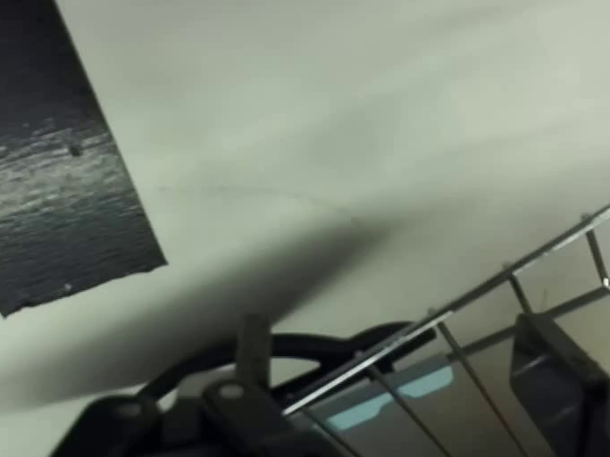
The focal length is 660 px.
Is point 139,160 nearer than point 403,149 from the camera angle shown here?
Yes

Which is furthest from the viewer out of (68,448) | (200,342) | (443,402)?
(443,402)

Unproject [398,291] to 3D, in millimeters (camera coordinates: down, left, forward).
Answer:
(22, -32, 227)

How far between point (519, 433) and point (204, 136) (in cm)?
21.3

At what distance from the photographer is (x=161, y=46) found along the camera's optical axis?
0.500 ft

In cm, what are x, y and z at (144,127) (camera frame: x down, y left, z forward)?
(-2.5, 4.0, 16.3)

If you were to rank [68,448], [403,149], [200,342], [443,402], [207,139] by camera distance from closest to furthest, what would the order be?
[68,448] → [207,139] → [403,149] → [200,342] → [443,402]

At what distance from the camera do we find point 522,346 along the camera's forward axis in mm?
161

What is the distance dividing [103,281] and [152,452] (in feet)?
0.29

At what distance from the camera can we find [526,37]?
0.596ft

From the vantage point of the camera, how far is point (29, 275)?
0.18m

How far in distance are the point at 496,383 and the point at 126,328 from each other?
0.15 meters

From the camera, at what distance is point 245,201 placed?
18.6 centimetres

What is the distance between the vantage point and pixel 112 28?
146 mm

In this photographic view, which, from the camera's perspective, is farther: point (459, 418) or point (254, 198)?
point (459, 418)

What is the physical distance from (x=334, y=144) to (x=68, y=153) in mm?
70

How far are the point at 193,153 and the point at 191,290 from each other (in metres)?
0.05

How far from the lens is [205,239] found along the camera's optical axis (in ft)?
0.62

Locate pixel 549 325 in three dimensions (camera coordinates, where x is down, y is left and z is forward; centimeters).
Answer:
(2.3, -5.6, 15.4)

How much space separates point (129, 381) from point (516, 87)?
15.1 centimetres

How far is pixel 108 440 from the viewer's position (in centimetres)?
10.3

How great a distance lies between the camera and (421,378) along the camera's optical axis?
186 mm

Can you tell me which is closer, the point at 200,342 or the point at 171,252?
the point at 171,252
